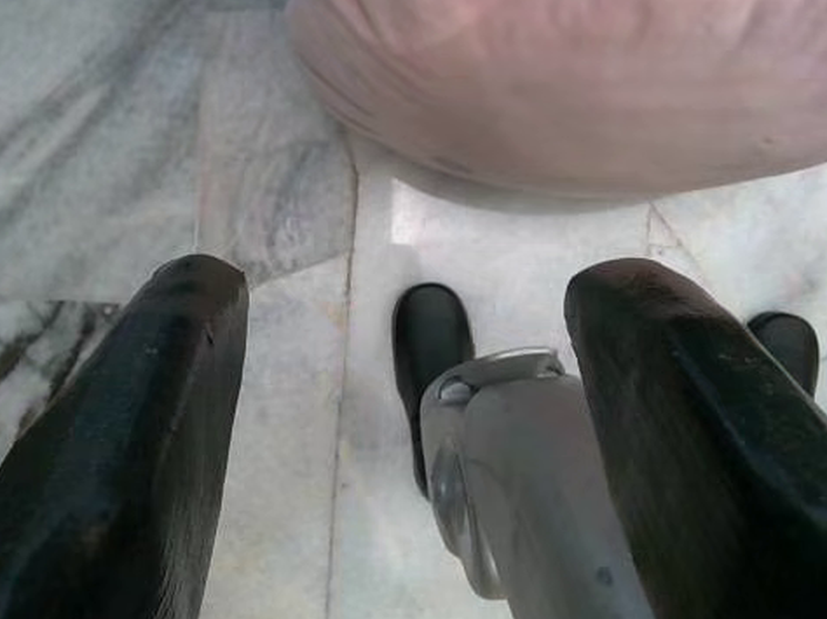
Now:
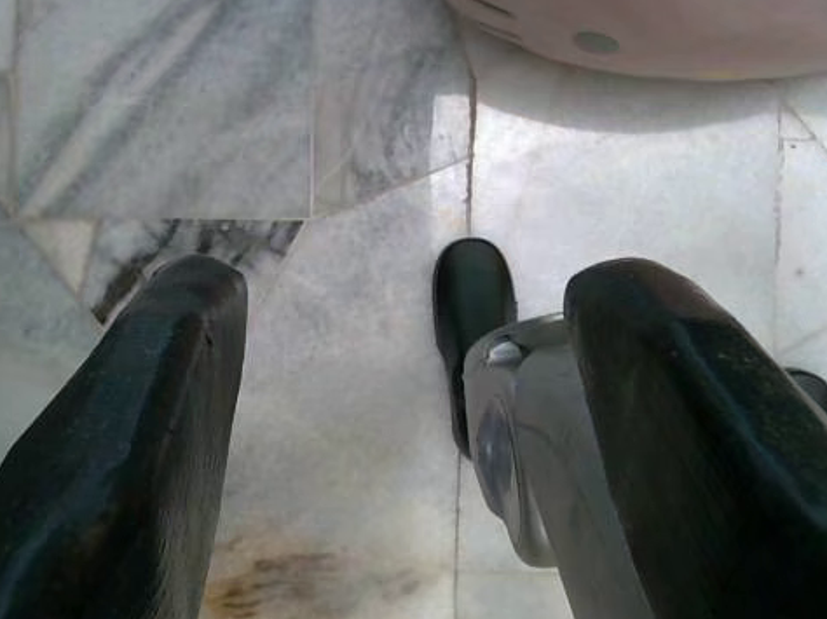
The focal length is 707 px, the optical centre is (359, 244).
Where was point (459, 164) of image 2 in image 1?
[339, 258]
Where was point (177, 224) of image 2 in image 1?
[61, 305]
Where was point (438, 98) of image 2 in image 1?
[321, 192]
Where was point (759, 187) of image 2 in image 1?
hidden
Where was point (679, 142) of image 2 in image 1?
[552, 244]
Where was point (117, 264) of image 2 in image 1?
[1, 343]
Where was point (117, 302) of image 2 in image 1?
[1, 381]
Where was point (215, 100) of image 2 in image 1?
[102, 184]
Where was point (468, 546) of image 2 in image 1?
out of view
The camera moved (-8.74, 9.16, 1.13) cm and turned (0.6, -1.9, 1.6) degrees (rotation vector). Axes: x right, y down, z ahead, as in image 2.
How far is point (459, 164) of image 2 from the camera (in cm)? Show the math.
Match in image 1: (339, 258)
Lens distortion: small
Without the rotation = (339, 258) rotated by (-0.6, 1.9, -1.6) degrees = (363, 266)
Shift in y = 266 - 164 = 102 px
Pixels from centre = 266 - 244 = 22 px
Depth = (focal length × move down - pixels from centre × move ahead) / shift = (707 × 9.16 - 22 × 1.13) / 102 = (6476.12 - 24.86) / 102 = 6451.26 / 102 = 63.2 cm
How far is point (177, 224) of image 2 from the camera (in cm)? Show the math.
Match in image 1: (61, 305)
Lens distortion: small
Without the rotation = (61, 305) rotated by (-0.6, 1.9, -1.6) degrees = (90, 319)
Shift in y = 319 - 224 = 95 px
Pixels from centre = 319 - 244 = 75 px
Depth = (focal length × move down - pixels from centre × move ahead) / shift = (707 × 9.16 - 75 × 1.13) / 95 = (6476.12 - 84.75) / 95 = 6391.37 / 95 = 67.3 cm
